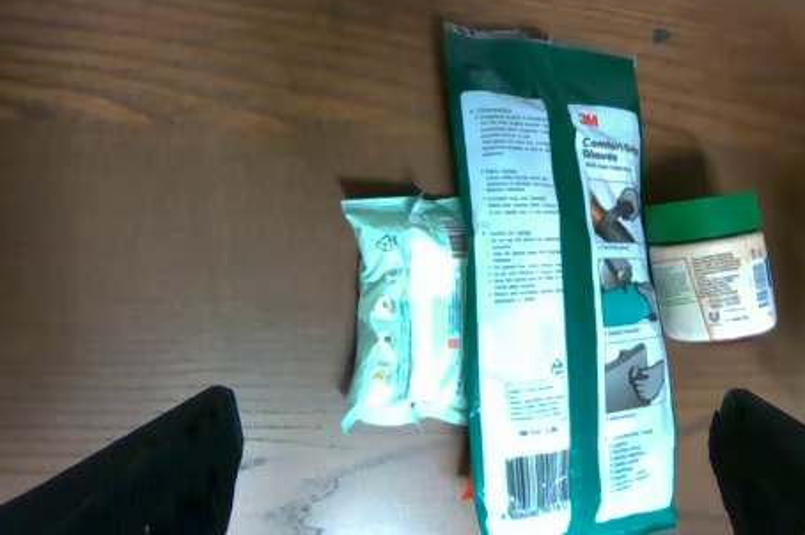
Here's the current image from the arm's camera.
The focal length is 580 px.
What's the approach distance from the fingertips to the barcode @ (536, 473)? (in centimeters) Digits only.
13.4

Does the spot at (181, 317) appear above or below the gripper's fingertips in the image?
above

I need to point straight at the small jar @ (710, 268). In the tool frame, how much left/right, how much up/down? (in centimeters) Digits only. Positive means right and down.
13.4, 9.6

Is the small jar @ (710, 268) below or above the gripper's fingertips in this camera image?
above

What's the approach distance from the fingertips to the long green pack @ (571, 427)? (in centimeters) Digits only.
15.1

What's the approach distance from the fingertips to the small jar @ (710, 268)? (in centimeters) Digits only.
20.8

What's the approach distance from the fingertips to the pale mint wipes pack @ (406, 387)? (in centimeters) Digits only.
16.0

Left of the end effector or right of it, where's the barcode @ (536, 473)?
right

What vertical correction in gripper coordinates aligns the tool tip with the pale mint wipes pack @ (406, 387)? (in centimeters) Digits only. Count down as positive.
14.0

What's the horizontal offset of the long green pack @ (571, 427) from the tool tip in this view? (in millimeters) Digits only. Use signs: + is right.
52

